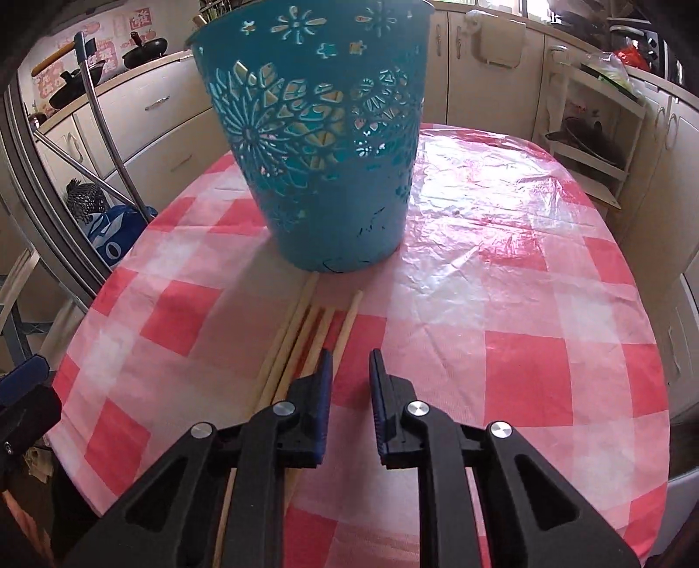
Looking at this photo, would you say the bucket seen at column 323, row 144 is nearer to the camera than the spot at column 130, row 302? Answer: yes
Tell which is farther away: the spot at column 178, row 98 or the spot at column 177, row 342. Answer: spot at column 178, row 98
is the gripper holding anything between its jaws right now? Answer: no, the jaws are open and empty
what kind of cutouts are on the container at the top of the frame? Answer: It has flower-shaped cutouts, with some small star-like ones near the top.
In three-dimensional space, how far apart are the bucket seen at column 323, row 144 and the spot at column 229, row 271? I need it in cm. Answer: 12.6
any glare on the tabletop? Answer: yes, bright shine toward the back
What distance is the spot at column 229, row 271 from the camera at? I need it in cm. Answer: 18.7
